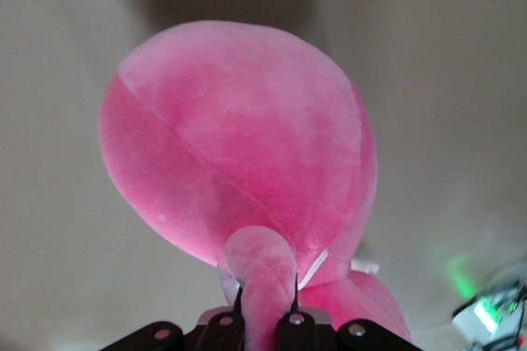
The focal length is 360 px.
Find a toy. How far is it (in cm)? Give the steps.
Position in the image: (238, 143)
Opposite edges: (148, 224), (376, 159)
Size in pixels = √((376 - 148)² + (224 - 159)²) = 237 px
Physical size ≈ 11.7 cm
Distance from the camera = focal length × physical size / size in pixels = 360 × 11.7 / 237 = 17.8 cm
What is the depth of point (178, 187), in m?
0.163
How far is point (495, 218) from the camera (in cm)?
75.1
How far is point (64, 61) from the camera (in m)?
0.290
